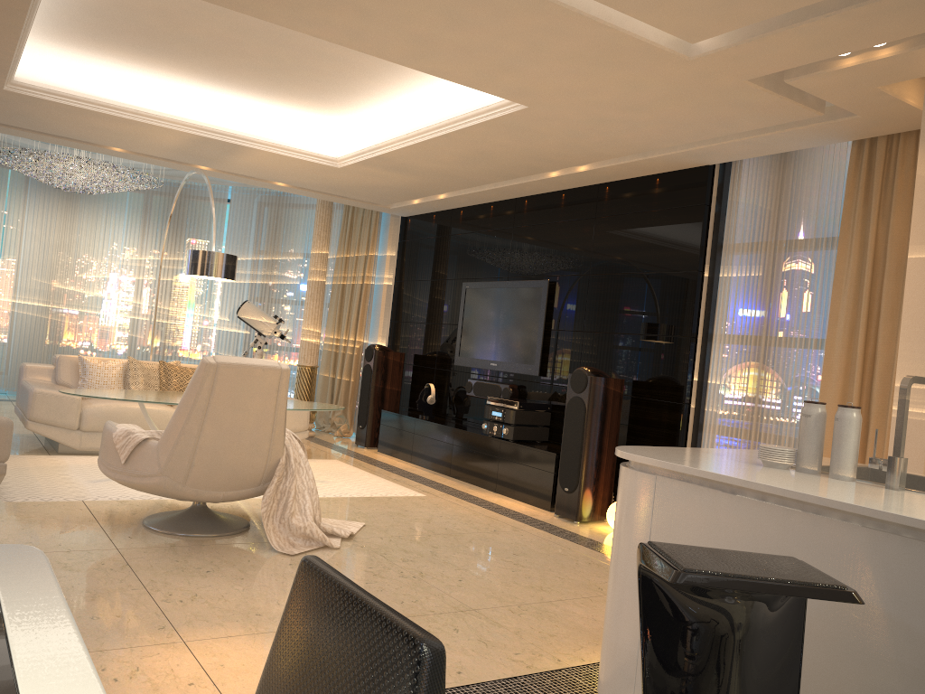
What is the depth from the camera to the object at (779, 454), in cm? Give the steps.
Edge pixels: (758, 454), (795, 459)
Real span across the view ≈ 11.5 cm
Span in pixels = √((795 - 758)² + (459 - 454)²) = 37 px
Focal length ≈ 800 px
Depth = focal length · real span / span in pixels = 800 · 11.5 / 37 = 248.6 cm
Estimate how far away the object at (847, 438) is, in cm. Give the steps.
Edge pixels: (849, 405), (842, 480)
Real span across the view ≈ 21.4 cm
Span in pixels = √((849 - 842)² + (480 - 405)²) = 75 px
Depth = focal length · real span / span in pixels = 800 · 21.4 / 75 = 228.3 cm
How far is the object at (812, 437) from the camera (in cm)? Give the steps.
Edge pixels: (814, 401), (807, 473)
Real span across the view ≈ 21.3 cm
Span in pixels = √((814 - 807)² + (473 - 401)²) = 72 px
Depth = focal length · real span / span in pixels = 800 · 21.3 / 72 = 236.7 cm
